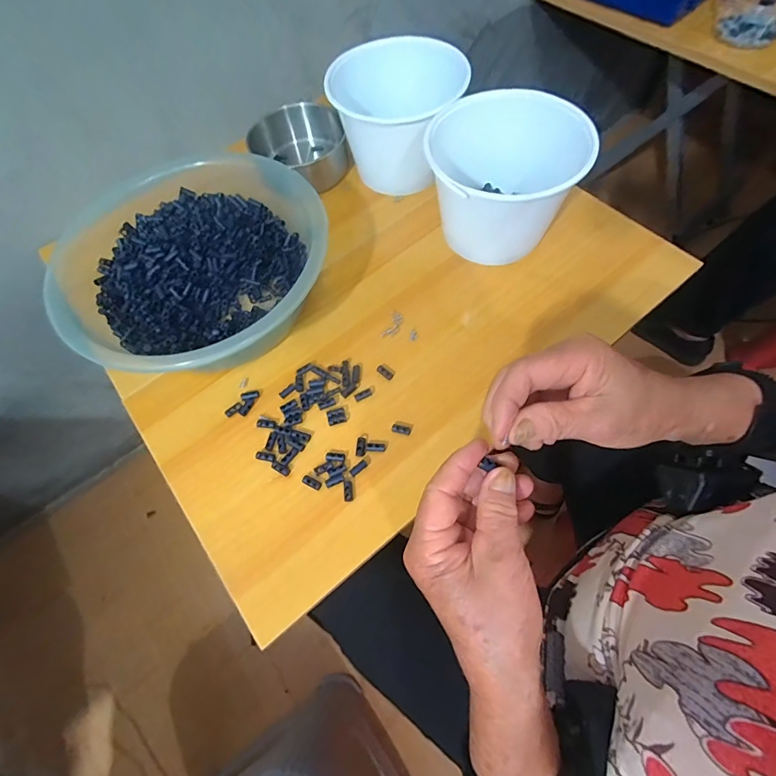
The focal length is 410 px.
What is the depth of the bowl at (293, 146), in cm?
55.5
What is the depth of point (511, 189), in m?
0.405
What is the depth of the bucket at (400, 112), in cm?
52.2
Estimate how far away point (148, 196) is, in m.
0.418
